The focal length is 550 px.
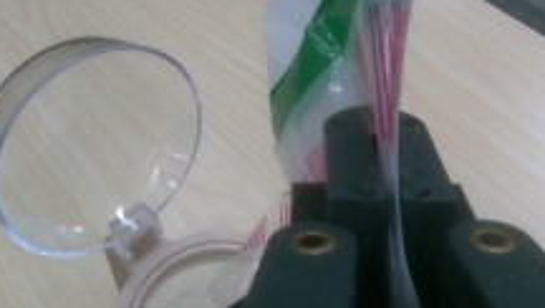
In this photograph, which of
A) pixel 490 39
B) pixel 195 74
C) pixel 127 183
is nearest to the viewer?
pixel 127 183

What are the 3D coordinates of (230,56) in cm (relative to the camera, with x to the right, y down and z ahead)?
(-3.3, -7.9, 44.5)

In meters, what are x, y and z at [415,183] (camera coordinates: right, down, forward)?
(0.022, 0.004, 0.083)

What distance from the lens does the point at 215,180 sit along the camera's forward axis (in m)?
0.368

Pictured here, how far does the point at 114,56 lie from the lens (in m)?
0.190

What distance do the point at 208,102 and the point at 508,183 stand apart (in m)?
0.224

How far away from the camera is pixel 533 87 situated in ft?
1.437

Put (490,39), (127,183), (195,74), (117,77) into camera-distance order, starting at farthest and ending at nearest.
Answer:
1. (490,39)
2. (195,74)
3. (127,183)
4. (117,77)

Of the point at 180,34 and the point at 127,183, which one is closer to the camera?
the point at 127,183

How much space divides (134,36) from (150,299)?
0.285 metres

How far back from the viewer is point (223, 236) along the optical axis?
0.235 meters

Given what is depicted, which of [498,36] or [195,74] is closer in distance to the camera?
[195,74]

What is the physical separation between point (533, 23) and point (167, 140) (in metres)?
1.694

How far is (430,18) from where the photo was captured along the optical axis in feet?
1.615

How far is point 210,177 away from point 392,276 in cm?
29.5

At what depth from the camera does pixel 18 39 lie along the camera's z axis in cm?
44.8

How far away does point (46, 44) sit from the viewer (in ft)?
1.459

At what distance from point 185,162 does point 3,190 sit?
6.7 centimetres

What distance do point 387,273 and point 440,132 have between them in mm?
342

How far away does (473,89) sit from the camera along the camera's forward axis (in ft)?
1.422

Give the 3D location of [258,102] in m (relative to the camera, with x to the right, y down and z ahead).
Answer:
(-0.010, -0.040, 0.415)

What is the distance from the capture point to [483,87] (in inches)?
17.14
